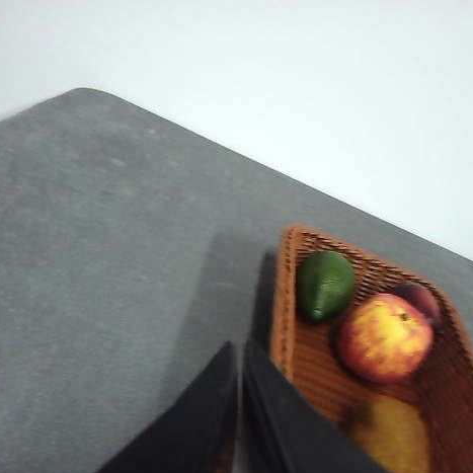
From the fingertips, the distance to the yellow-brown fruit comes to 222 millimetres.
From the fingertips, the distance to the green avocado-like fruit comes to 300 millimetres.
